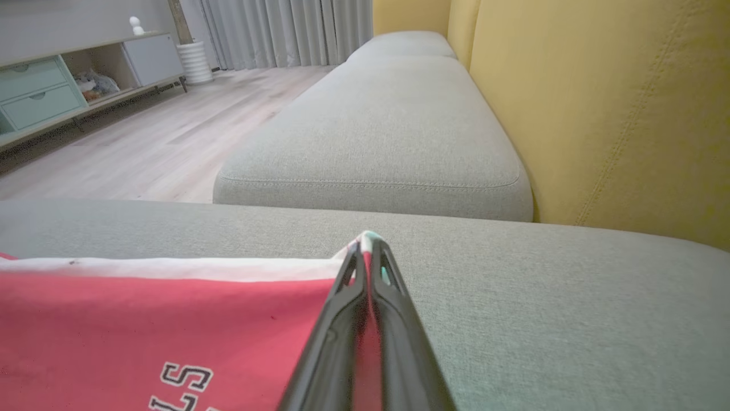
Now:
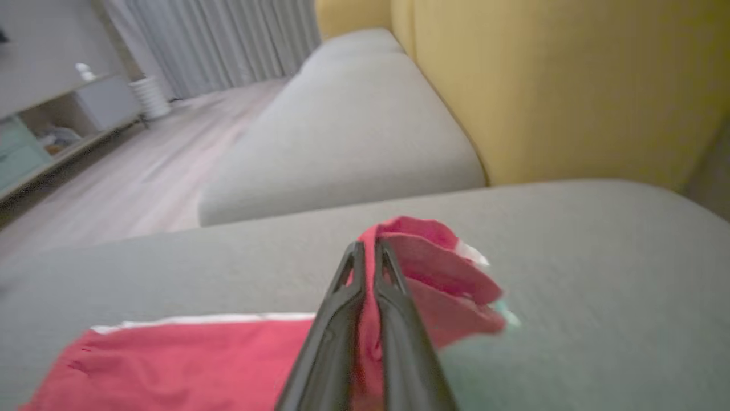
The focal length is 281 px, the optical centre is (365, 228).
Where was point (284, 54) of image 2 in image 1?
[333, 43]
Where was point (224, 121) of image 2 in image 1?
[261, 99]
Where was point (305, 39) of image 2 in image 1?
[356, 32]
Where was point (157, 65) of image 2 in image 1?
[207, 32]
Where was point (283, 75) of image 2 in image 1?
[327, 64]
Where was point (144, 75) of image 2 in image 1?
[193, 40]
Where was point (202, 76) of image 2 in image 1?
[249, 51]
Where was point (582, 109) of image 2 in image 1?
[675, 154]
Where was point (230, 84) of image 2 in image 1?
[274, 64]
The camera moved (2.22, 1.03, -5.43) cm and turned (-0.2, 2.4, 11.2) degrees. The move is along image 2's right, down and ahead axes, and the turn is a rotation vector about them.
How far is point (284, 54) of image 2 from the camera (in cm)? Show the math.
Match in image 1: (333, 43)
Lens distortion: small
Corrected for the turn = (333, 43) rotated by (0.2, -2.4, -11.2) degrees = (285, 51)
Disparity in y = 51 − 54 = -3 px, too small to triangulate
Estimated depth ≈ 317.5 cm
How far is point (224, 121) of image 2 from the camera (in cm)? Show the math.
Match in image 1: (261, 99)
Lens distortion: small
Corrected for the turn = (261, 99) rotated by (0.2, -2.4, -11.2) degrees = (223, 120)
Disparity in x = 223 − 224 = -1 px, too small to triangulate
Estimated depth ≈ 223.1 cm
